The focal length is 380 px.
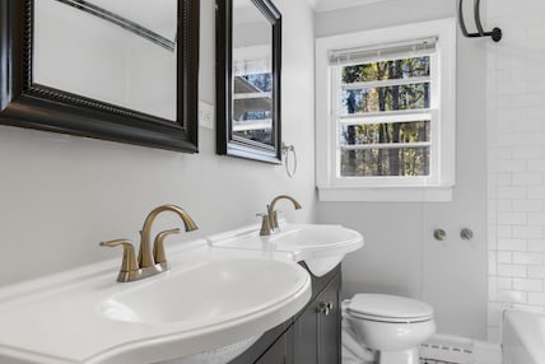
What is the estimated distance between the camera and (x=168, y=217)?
125 centimetres

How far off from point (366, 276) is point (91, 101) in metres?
2.28

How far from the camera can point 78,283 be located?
0.87m

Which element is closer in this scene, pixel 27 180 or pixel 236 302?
pixel 27 180

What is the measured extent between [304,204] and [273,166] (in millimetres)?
630

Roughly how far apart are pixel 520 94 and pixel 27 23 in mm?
2596

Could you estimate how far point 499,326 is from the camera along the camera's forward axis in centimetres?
244

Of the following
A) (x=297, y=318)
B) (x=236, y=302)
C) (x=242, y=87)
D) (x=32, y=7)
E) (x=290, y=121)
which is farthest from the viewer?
(x=290, y=121)

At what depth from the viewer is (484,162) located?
97.3 inches

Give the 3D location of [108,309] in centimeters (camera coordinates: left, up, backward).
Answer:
(33, -26, -77)

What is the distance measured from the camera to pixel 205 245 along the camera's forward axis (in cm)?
139

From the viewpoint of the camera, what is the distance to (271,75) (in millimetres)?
2028

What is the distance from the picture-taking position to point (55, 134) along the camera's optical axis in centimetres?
86

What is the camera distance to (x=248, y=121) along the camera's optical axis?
69.3 inches

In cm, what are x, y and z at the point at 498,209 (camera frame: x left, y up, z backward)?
(-142, -17, -244)

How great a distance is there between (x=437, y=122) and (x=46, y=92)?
2.40 meters

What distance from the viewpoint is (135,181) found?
110 centimetres

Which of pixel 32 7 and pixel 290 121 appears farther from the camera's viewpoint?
pixel 290 121

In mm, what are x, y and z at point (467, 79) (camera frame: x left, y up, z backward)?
(-1262, 663, -2500)

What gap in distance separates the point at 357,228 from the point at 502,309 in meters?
1.01

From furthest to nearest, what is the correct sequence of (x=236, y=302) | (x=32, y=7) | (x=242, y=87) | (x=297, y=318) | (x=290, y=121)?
(x=290, y=121) → (x=242, y=87) → (x=297, y=318) → (x=236, y=302) → (x=32, y=7)

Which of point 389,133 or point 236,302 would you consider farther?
point 389,133

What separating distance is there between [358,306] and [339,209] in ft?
2.57
